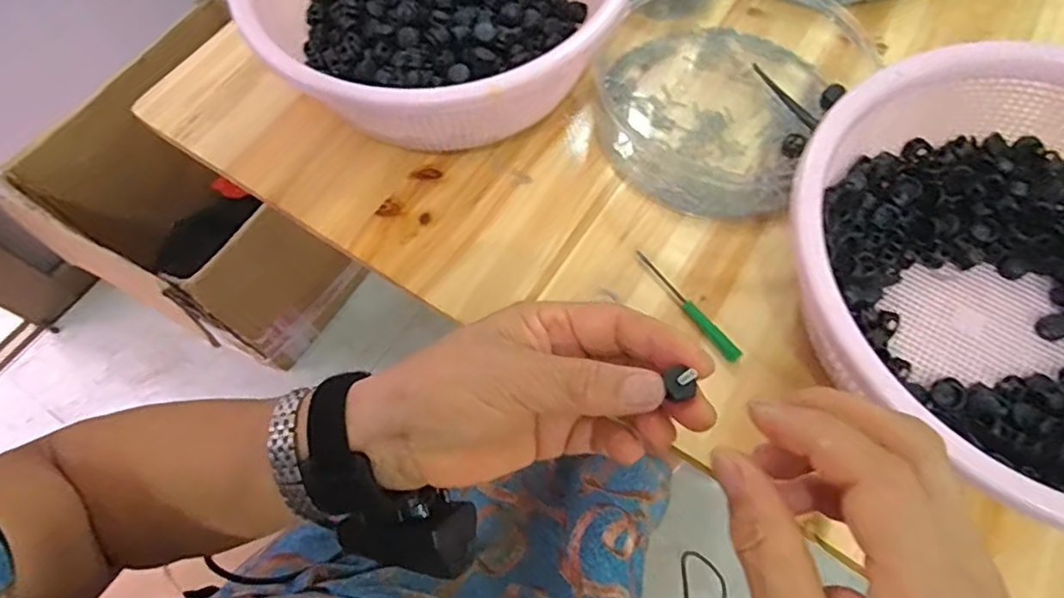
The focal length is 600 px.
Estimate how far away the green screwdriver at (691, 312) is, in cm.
40.7
